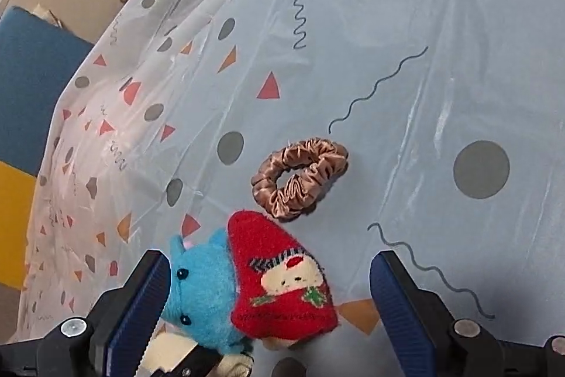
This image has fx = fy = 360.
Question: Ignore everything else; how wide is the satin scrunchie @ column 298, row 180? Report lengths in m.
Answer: 0.065m

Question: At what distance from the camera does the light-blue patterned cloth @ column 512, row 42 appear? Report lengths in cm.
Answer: 16.2cm

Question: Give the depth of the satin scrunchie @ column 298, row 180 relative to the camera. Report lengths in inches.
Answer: 9.0in

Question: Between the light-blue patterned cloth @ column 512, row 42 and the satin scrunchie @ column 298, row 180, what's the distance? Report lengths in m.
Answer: 0.157m

